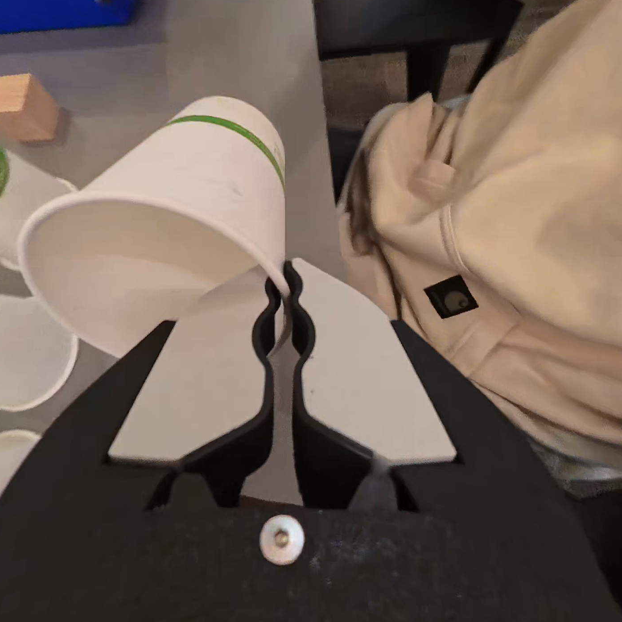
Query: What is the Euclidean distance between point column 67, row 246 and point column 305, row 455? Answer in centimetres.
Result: About 10.4 cm.
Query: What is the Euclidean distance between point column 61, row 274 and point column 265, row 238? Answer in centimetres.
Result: About 7.4 cm.
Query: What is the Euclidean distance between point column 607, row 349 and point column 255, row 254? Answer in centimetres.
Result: About 30.4 cm.
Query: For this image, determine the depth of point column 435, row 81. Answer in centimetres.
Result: Approximately 47.5 cm.
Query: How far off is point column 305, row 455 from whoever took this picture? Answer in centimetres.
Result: It's about 7.7 cm away.
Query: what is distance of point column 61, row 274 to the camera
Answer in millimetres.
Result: Roughly 119 mm.
